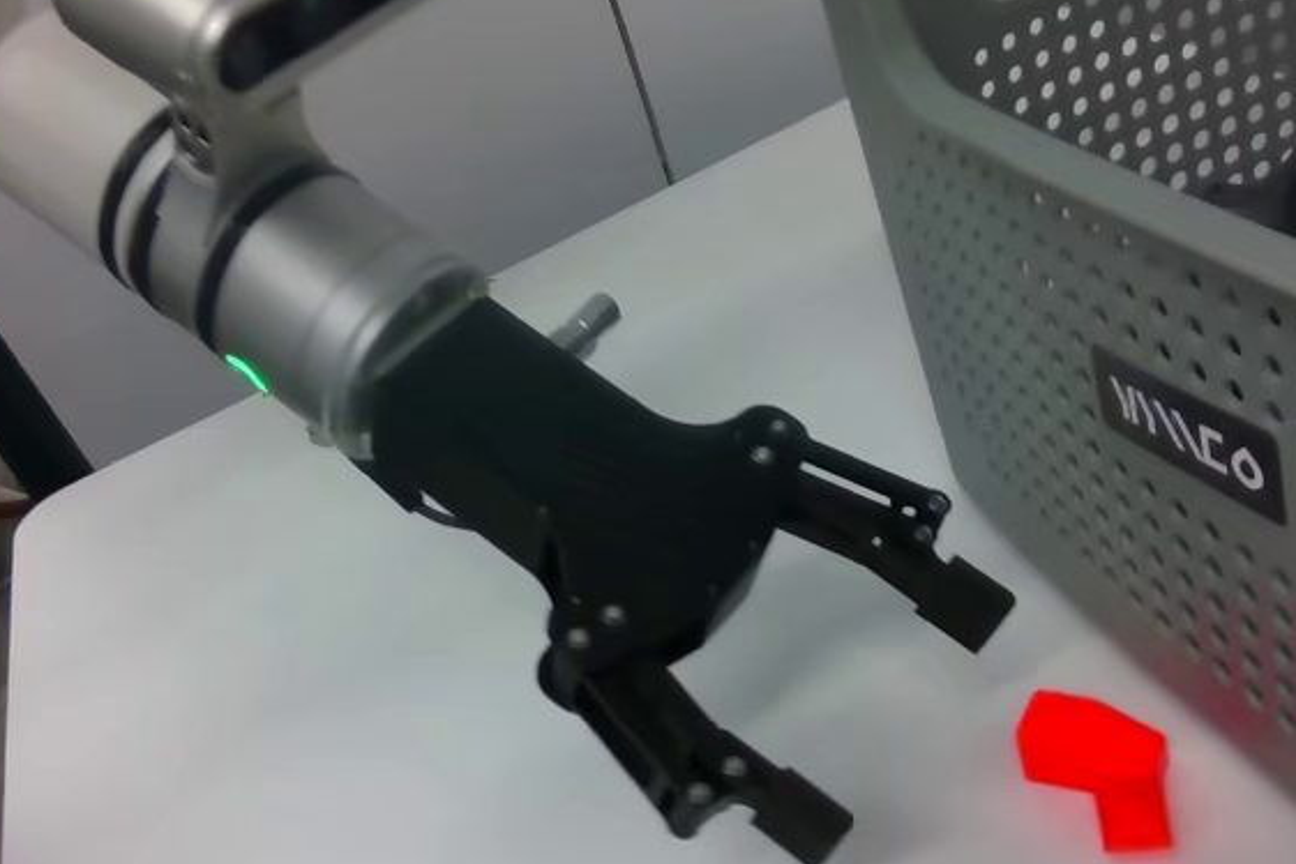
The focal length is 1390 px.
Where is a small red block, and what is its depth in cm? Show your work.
Position in the image: (1078, 743)
Edge pixels: (1084, 789), (1101, 703)
Size in the image = sqrt((1101 - 1084)^2 + (789 - 703)^2) = 88 px
True size: about 2.2 cm
Distance from the camera = focal length * true size / size in the image = 1390 * 2.2 / 88 = 34.8 cm
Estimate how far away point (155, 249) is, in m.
0.35
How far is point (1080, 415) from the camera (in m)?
0.33
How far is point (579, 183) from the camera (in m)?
0.81
